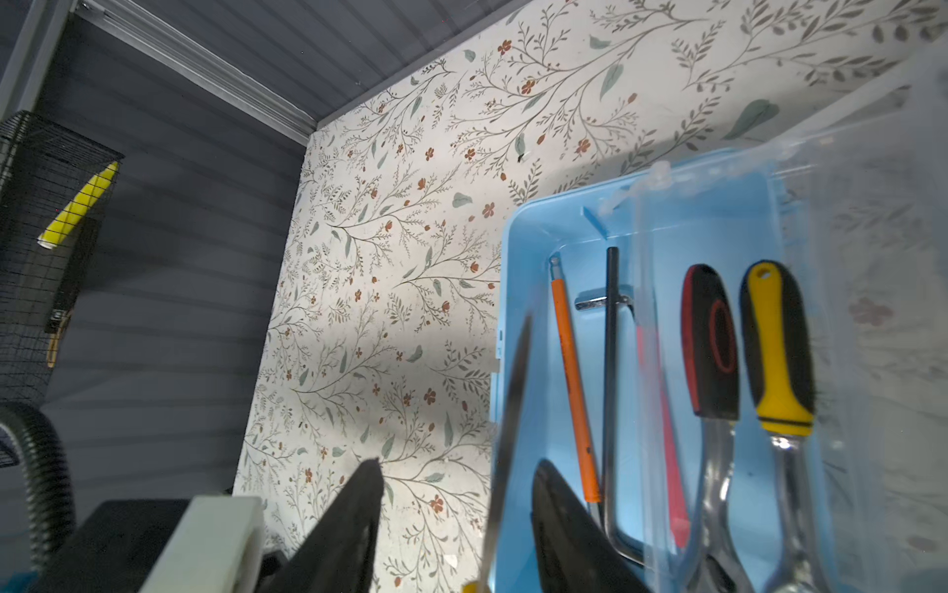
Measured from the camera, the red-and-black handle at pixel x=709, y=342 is 15 cm away.
